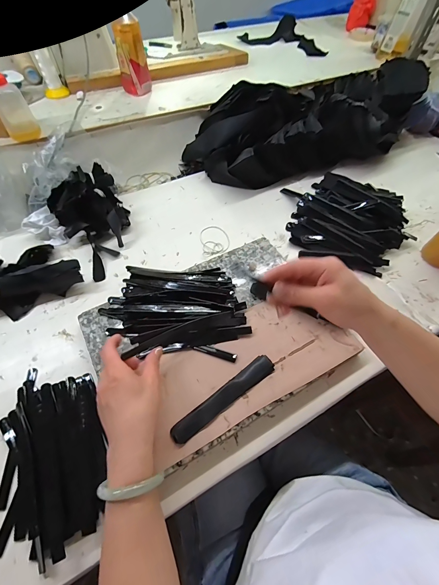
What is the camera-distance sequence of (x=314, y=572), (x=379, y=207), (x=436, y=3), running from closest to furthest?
(x=314, y=572) → (x=379, y=207) → (x=436, y=3)

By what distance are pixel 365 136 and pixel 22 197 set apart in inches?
31.09

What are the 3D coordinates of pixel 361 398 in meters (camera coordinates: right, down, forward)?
(0.547, 0.408, 1.079)

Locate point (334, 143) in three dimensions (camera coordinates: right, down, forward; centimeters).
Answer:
(28.7, -37.2, 70.0)

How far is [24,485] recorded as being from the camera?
1.145ft

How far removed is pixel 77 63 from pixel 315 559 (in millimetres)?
1076

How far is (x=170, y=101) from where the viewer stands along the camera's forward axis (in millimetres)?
729

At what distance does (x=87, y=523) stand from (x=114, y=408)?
0.15 meters

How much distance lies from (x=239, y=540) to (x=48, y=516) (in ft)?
0.83

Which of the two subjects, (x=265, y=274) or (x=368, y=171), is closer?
(x=265, y=274)

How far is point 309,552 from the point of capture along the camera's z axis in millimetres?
261

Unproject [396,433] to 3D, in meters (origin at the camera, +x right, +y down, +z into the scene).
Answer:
(0.657, 0.527, 1.040)

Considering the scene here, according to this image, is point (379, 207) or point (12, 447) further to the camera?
point (379, 207)

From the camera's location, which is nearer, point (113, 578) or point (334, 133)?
point (113, 578)

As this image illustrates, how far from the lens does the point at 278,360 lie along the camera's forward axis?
16.83 inches

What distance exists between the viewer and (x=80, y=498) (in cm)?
34.0

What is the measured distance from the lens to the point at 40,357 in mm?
450

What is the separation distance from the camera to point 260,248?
0.56 m

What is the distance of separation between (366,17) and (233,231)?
110.2 cm

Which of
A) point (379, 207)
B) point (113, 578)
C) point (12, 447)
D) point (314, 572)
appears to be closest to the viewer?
point (314, 572)

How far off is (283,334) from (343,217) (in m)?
0.32

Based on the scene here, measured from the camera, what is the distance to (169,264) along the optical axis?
0.56 metres

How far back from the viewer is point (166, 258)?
0.57m
